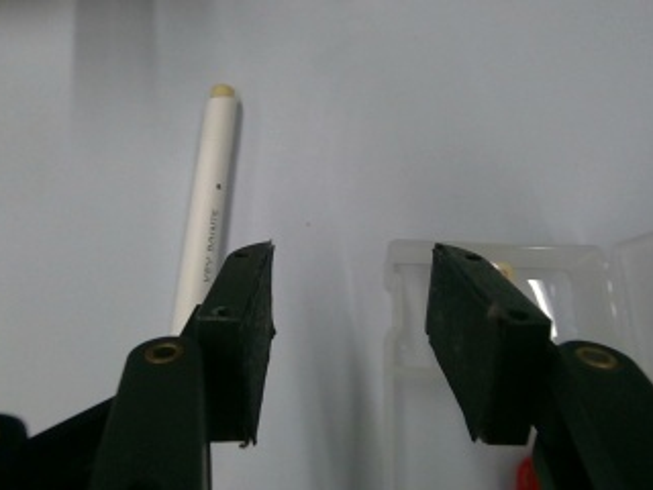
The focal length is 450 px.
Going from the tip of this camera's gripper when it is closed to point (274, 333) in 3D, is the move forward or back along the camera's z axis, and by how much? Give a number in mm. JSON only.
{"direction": "forward", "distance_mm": 45}

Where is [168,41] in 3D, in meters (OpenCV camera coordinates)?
(-0.076, -0.097, 0.209)

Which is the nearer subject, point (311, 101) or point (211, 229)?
point (211, 229)

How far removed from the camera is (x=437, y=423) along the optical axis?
0.15 m

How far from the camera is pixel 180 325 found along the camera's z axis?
0.15 metres

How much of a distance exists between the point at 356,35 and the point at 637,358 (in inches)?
6.84

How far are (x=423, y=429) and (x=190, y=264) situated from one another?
9.8 centimetres

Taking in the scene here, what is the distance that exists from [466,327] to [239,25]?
0.620 ft

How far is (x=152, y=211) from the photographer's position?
0.18 m

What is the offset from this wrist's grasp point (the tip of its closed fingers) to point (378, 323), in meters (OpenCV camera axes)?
(0.015, 0.022, 0.048)

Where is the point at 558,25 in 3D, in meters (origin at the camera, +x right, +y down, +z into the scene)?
(0.107, -0.102, 0.209)

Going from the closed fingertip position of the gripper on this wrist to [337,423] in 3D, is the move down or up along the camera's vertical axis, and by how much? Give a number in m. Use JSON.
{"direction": "down", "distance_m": 0.054}

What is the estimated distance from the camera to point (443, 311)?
0.313 feet

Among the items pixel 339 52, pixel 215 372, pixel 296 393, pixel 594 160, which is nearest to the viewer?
pixel 215 372

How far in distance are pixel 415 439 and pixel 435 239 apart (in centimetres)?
7.2

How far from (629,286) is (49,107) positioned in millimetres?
251

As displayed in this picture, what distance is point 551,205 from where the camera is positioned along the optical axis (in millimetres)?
176

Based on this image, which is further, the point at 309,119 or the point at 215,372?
the point at 309,119

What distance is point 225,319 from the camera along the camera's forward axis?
0.07 meters

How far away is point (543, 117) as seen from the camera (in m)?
0.19

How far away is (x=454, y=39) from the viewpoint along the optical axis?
20.7 centimetres

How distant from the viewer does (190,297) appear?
153mm

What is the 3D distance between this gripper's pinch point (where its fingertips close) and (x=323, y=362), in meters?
0.06

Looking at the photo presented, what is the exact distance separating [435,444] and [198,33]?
203mm

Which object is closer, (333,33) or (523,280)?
(523,280)

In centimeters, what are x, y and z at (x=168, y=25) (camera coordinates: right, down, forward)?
(-7.7, -10.7, 21.2)

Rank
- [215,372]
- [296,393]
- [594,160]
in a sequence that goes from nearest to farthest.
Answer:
[215,372] < [296,393] < [594,160]
